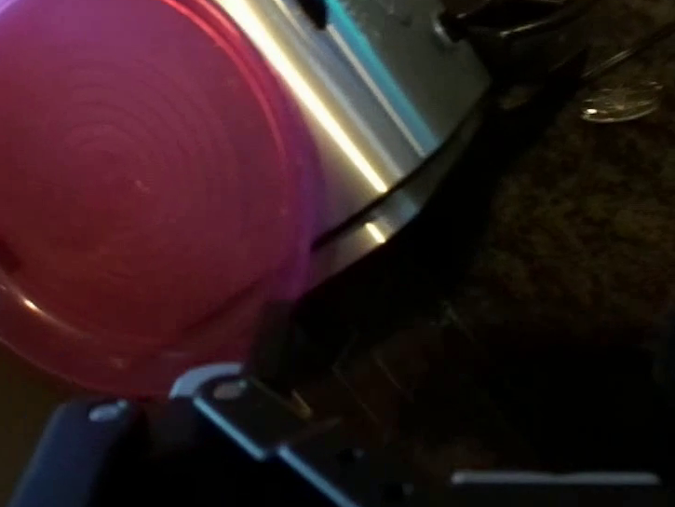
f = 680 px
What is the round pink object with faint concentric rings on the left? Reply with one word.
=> Plate
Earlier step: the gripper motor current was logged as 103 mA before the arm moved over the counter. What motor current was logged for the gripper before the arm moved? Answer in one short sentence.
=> The gripper motor current was logged as 103 mA.
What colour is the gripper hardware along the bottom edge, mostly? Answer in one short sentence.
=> The gripper hardware looks mostly black.
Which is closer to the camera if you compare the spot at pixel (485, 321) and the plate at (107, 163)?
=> The plate at (107, 163), I think.
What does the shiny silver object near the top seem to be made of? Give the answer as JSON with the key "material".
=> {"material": "metal"}
